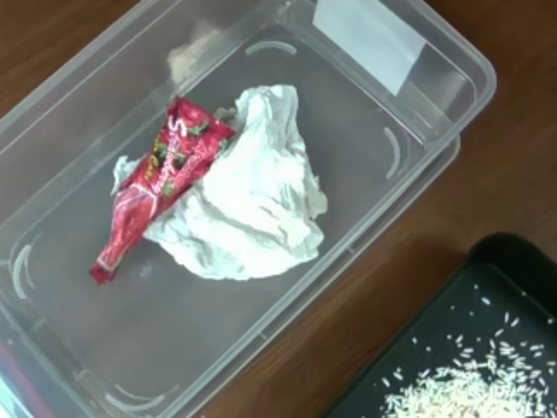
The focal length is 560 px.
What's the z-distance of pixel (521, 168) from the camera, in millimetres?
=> Looks like 422mm.
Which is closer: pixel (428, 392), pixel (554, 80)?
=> Pixel (428, 392) is nearer.
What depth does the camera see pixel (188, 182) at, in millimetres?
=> I'd estimate 378mm.
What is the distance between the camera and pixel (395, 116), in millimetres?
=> 422mm or so.
